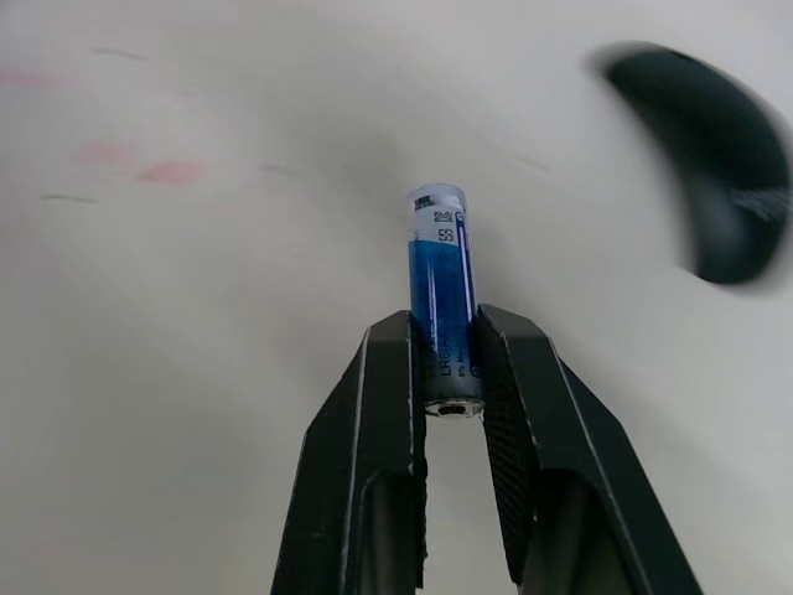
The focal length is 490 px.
Is the width of the blue-and-white battery above 3 cm?
No
I'd like the distance from the camera to the blue-and-white battery. Round it. Answer in a sentence.
I'd estimate 10 cm.
